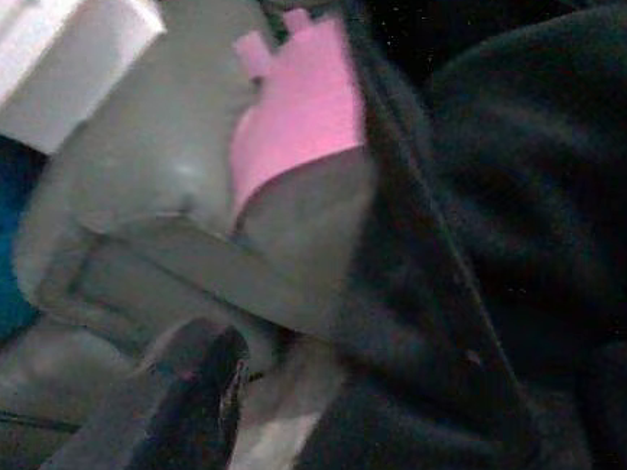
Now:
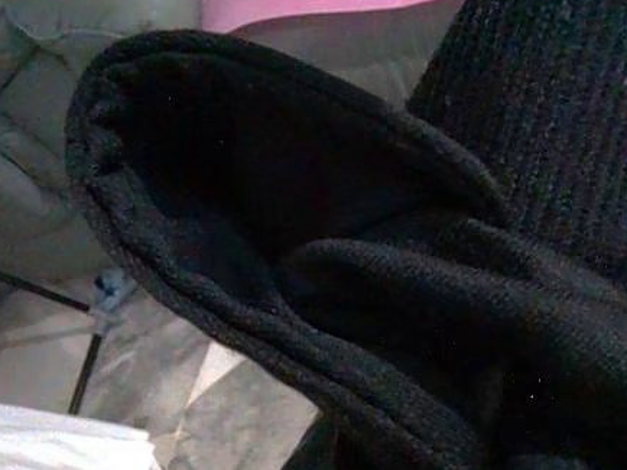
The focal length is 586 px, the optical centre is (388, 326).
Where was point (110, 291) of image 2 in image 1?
hidden
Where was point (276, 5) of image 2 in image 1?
[292, 155]
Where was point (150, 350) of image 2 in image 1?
out of view
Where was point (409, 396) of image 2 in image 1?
on the gripper
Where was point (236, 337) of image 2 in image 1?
on the gripper
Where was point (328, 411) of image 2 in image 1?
on the gripper
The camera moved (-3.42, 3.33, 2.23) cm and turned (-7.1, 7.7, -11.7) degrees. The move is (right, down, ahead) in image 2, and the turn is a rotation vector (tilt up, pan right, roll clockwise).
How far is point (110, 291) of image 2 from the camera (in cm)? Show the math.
In image 1: hidden, so can't triangulate
Depth by eye: about 120.5 cm
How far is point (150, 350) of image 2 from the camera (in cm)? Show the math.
In image 1: out of view, so can't triangulate
Depth by eye: about 114.4 cm
